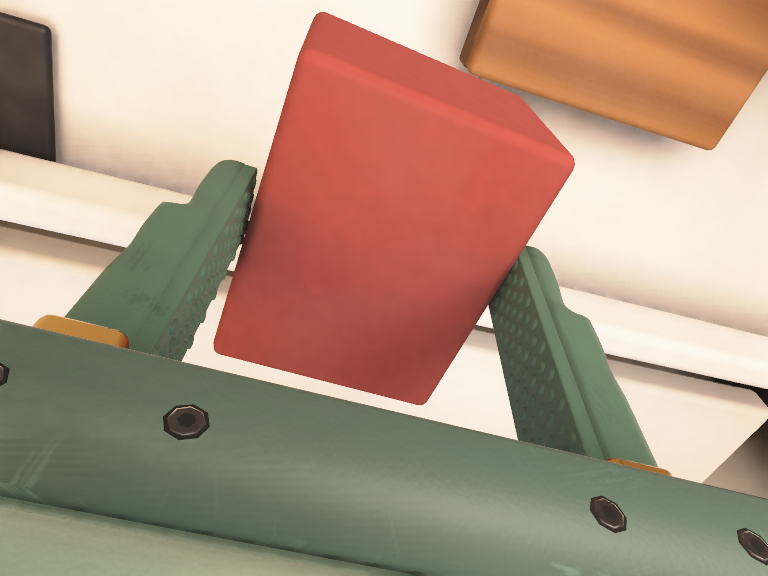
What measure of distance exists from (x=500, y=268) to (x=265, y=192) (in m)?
0.063

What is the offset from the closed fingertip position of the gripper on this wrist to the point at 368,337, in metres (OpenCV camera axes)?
(-0.003, 0.029, 0.003)

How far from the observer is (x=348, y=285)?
0.144 metres

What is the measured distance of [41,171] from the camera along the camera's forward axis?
39.0cm

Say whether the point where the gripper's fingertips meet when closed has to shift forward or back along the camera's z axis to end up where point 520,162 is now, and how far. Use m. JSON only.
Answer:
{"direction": "back", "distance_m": 0.026}

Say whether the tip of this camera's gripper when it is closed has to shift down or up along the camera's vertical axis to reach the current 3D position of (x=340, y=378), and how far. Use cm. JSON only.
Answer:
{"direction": "down", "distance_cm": 4.2}

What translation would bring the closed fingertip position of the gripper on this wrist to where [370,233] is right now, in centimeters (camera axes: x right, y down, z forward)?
(-0.2, 0.1, -1.7)

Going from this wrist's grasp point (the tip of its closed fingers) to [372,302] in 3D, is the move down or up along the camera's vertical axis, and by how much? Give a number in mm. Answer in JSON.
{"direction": "down", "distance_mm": 19}

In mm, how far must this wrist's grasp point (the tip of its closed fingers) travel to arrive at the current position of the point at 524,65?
267

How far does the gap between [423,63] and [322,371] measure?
92mm

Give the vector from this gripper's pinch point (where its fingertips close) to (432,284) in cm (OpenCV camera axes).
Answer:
(1.4, 1.4, -0.7)

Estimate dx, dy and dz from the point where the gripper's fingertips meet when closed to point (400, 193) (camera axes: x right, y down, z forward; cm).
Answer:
(0.5, -0.8, -2.2)

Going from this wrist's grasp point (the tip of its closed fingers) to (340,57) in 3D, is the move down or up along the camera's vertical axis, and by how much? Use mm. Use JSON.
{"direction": "up", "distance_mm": 34}

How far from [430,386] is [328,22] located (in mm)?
107

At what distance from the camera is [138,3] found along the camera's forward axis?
1.217 ft

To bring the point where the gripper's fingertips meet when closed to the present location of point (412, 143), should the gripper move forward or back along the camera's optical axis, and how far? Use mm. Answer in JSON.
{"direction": "back", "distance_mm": 29}

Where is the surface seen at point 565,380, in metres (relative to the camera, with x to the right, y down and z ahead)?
(0.036, 0.018, 0.107)

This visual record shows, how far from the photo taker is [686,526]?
0.067 meters

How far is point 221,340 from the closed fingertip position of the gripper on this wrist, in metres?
0.054

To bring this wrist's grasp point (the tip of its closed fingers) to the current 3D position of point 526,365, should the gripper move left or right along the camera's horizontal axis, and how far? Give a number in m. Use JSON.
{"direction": "right", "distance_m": 0.034}
